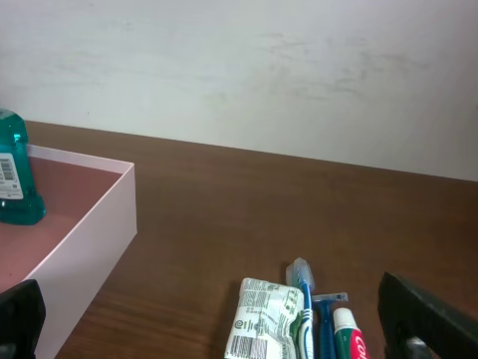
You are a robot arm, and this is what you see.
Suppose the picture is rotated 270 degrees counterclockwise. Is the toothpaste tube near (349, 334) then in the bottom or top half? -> bottom
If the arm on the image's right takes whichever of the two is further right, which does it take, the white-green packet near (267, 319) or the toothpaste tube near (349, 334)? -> the toothpaste tube
